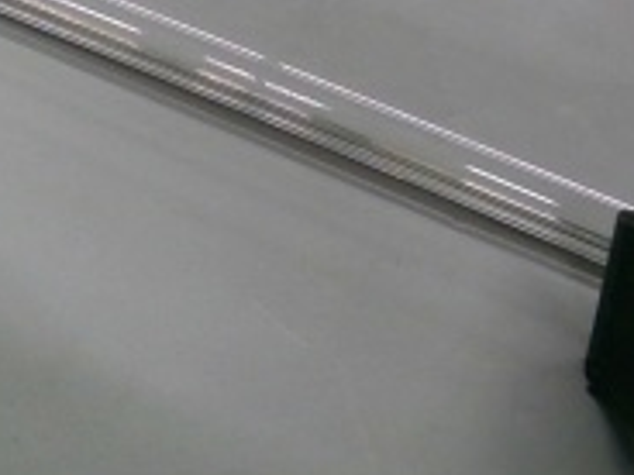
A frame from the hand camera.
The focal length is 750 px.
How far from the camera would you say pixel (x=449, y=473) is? 13.9 cm
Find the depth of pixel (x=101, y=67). 15.3 cm
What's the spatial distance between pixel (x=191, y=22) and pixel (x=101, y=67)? 2.2 cm
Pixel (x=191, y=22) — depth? 15.9 cm
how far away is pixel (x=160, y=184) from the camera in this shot 14.7 cm
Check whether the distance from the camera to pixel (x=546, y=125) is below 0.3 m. Yes
